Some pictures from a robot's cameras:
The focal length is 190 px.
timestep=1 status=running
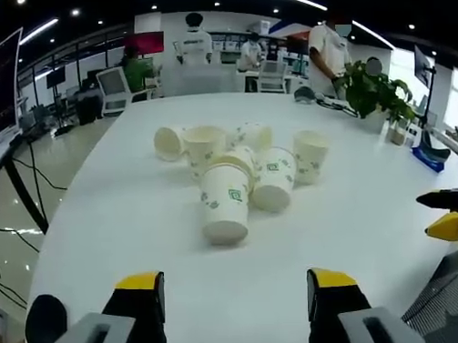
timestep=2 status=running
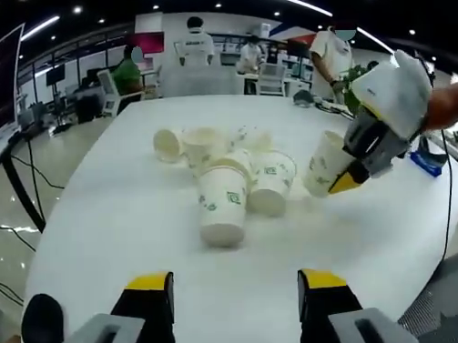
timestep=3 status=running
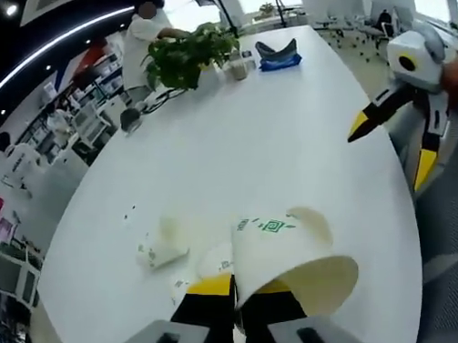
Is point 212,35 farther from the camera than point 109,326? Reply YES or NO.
YES
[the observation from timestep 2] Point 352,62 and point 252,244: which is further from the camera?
point 352,62
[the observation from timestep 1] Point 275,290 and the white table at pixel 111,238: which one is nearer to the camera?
point 275,290
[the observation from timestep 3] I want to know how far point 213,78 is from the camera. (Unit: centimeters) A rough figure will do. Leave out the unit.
75
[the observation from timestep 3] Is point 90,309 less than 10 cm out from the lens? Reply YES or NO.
NO
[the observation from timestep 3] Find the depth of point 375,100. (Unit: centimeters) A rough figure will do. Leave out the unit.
21
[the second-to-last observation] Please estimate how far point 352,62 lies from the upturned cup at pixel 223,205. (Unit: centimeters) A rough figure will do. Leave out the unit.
197
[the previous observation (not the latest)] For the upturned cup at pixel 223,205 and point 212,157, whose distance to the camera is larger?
point 212,157
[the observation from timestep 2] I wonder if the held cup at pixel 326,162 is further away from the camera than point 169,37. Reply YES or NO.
NO
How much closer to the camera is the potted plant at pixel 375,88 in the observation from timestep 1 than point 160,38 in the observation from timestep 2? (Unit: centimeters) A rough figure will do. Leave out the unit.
169
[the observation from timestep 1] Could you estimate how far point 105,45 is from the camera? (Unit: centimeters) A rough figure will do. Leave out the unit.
341
